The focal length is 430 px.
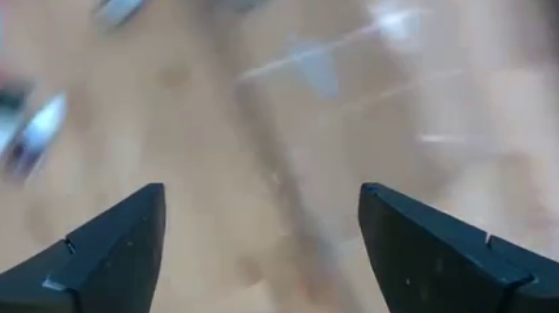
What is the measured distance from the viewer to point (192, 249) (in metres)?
0.29

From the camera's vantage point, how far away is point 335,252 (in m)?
0.31

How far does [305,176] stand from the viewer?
304mm

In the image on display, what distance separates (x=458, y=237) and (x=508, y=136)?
288 millimetres

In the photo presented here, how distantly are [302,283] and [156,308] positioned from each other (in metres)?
0.10

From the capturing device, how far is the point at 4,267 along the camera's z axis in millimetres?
269

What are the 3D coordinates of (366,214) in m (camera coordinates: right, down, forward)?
(0.020, 0.014, 0.105)

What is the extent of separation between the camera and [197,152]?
0.944 ft

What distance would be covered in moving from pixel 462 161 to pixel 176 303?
0.23 metres

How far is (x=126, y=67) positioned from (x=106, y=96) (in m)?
0.02

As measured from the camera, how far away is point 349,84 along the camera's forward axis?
0.30 metres

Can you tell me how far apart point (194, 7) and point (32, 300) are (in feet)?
0.85

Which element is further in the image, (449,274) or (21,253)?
(21,253)

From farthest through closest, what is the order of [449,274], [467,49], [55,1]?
[467,49], [55,1], [449,274]

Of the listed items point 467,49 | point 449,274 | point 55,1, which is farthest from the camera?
point 467,49

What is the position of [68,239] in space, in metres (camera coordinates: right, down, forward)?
(-0.037, 0.015, 0.072)

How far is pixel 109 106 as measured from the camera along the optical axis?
27.3cm

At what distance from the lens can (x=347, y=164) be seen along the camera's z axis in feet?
1.01

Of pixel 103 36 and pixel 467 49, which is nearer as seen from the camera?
pixel 103 36

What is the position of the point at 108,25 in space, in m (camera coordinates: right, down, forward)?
(-0.113, -0.087, 0.268)

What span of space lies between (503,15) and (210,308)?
11.65 inches

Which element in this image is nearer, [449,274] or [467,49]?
[449,274]

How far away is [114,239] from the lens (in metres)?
0.07
